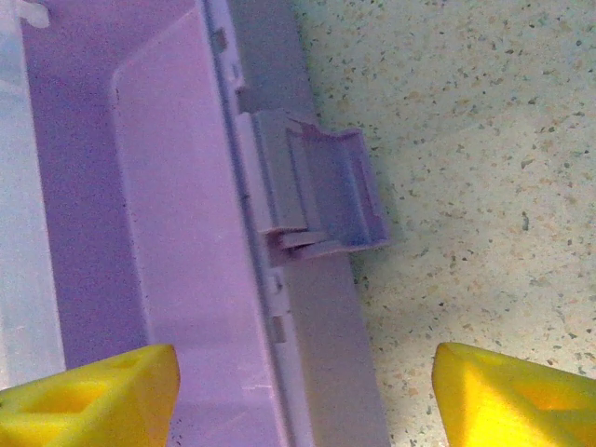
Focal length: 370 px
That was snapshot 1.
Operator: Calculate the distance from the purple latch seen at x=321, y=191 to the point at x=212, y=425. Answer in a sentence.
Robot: I get 6.1 inches.
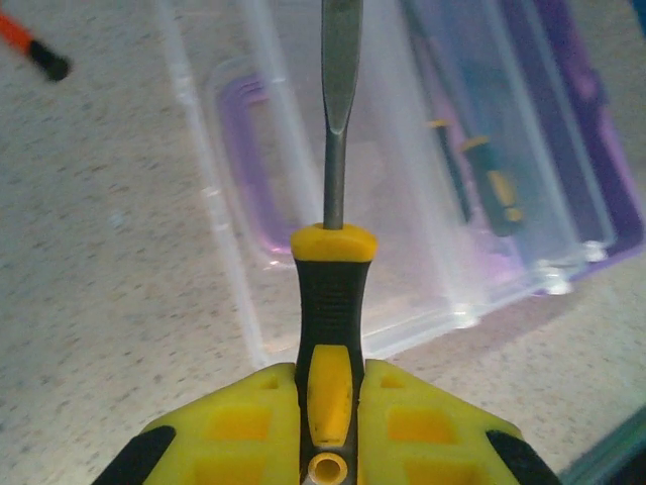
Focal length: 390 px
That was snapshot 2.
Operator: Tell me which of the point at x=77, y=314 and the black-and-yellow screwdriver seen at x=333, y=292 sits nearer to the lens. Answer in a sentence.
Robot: The black-and-yellow screwdriver seen at x=333, y=292 sits closer.
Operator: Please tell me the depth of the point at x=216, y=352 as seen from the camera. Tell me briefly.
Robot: About 9.2 inches from the camera.
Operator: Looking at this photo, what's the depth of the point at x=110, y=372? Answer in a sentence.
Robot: It's 8.4 inches away.
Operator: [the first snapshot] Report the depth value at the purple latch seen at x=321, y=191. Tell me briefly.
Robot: Close to 5.7 inches.
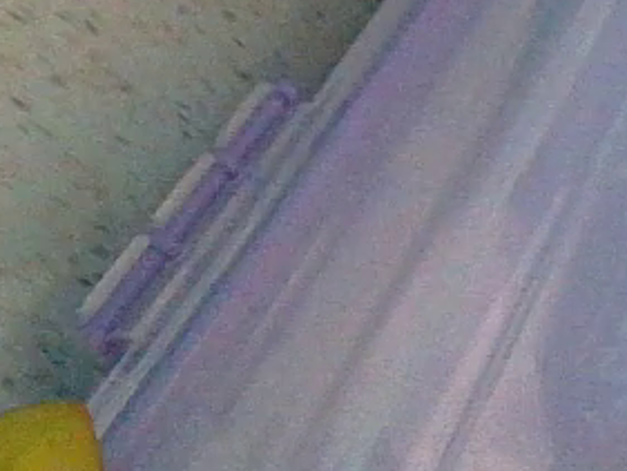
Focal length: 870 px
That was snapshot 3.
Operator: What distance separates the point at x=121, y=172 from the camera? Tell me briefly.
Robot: About 7.7 inches from the camera.
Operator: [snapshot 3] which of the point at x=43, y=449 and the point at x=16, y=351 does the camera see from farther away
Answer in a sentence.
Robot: The farther one is the point at x=16, y=351.
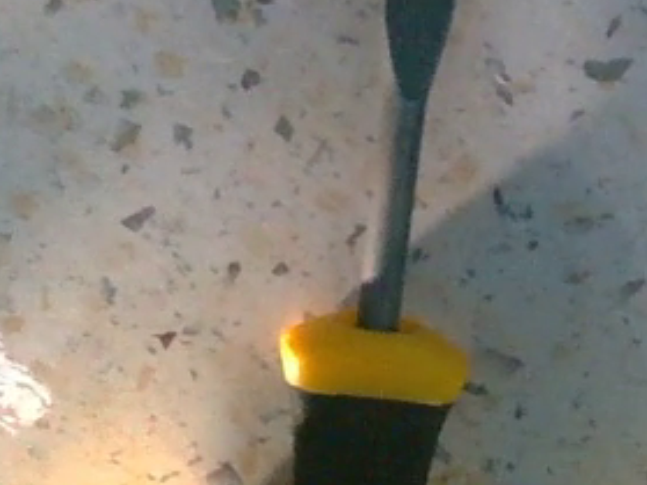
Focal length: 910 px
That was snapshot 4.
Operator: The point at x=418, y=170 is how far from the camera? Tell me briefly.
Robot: Depth: 3.4 inches.
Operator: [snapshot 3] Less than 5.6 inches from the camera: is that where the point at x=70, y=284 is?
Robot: No
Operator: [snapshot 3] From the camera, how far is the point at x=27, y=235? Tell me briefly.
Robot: Roughly 7.3 inches.
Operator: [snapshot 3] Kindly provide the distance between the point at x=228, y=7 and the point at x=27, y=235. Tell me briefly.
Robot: About 2.8 inches, straight-line.
